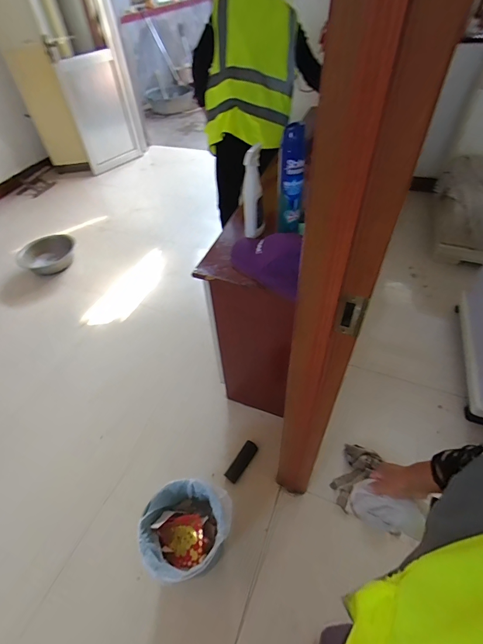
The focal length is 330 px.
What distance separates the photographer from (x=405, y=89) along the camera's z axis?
0.29 metres

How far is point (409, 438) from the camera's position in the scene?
134.8 centimetres

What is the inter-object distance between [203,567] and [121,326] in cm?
131.3

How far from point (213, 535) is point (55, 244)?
6.660 ft

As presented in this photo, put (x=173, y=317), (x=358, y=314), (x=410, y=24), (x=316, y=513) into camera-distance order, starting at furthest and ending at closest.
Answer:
(x=173, y=317) → (x=316, y=513) → (x=358, y=314) → (x=410, y=24)

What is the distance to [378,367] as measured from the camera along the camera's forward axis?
1591 millimetres

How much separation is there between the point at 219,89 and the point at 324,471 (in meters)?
1.65

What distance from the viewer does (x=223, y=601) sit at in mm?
1092

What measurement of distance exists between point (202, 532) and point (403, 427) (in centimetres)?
87.7

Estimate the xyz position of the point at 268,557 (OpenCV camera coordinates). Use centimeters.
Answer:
(8.9, 78.5, 115.6)

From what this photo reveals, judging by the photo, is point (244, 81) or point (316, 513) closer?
point (316, 513)

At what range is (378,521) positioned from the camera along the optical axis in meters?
0.67

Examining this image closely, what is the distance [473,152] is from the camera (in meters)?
2.10

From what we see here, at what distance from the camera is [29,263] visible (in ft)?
6.92

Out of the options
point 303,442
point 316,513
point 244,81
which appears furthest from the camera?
point 244,81

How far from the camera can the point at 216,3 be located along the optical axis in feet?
4.59

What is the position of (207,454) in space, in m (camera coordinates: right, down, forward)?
(-0.196, 0.757, 1.948)

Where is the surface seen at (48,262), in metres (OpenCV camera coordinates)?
(-1.292, -0.405, 2.151)

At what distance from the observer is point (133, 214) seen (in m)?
2.43

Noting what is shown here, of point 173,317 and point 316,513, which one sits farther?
point 173,317

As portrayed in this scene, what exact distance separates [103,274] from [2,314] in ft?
2.12

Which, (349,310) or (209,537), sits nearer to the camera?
(349,310)

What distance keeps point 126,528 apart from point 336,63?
181.4cm
